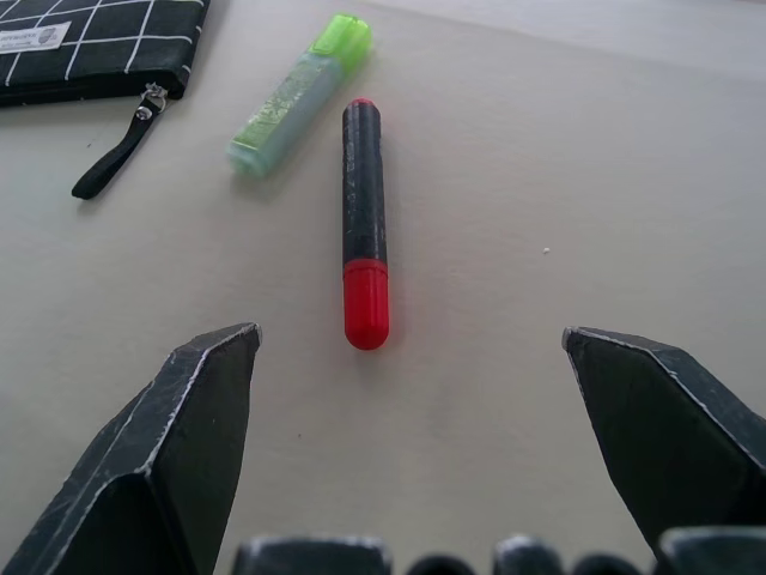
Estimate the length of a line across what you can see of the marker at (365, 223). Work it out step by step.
True span ~ 1.7 cm
Endpoints: (342, 224), (384, 223)
Span in the image = sqrt((384 - 342)**2 + (224 - 223)**2) = 42 px
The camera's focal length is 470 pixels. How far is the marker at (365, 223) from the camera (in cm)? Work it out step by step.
Depth = focal length * true span / span in the image = 470 * 1.7 / 42 = 19.0 cm
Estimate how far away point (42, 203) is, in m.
0.242
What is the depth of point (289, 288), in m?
0.197
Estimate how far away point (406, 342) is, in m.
0.178
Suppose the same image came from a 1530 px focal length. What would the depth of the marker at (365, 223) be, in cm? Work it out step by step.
Depth = focal length * true span / span in the image = 1530 * 1.7 / 42 = 61.9 cm
